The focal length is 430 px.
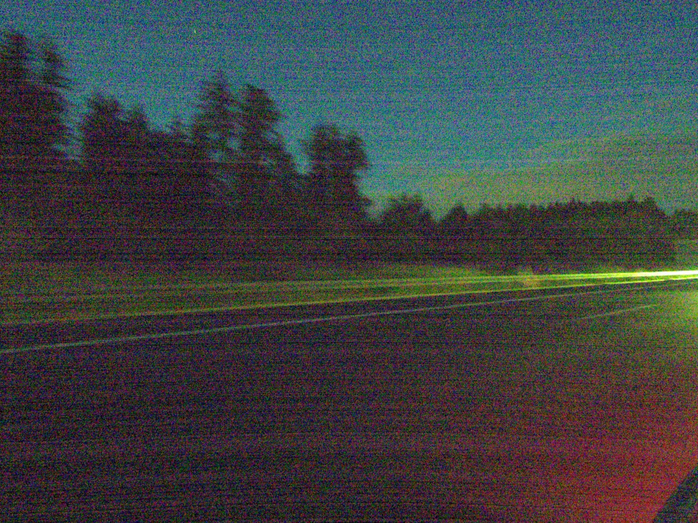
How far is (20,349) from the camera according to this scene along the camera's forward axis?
6961mm

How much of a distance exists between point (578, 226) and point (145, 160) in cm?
7378

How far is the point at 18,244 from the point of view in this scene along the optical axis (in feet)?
49.1

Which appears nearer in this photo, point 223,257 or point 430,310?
point 430,310

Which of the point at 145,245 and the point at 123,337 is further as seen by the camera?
the point at 145,245

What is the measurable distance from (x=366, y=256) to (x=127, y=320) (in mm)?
18230

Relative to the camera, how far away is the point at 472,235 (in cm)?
6694

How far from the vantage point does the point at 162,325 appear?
9.44 metres

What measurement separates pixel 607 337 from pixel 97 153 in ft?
254

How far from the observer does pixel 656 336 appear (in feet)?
27.5

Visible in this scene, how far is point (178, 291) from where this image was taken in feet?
39.6

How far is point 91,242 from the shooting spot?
18.7 m

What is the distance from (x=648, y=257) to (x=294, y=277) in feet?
255

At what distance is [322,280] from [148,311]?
8100 mm

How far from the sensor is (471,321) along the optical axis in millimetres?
10450

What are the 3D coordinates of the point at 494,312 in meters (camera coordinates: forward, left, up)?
(12.13, -4.11, -1.38)

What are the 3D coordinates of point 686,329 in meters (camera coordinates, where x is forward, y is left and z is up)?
(9.39, -7.42, -1.43)

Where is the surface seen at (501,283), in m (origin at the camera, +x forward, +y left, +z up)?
(22.61, -8.05, -1.11)

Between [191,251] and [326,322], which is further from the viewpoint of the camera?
[191,251]

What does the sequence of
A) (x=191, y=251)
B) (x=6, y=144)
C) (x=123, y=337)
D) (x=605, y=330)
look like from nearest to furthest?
(x=123, y=337) < (x=605, y=330) < (x=191, y=251) < (x=6, y=144)

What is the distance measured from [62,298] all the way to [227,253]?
9549mm

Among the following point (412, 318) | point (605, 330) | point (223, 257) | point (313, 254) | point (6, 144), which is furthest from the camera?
point (6, 144)

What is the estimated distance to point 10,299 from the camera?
9.80 metres
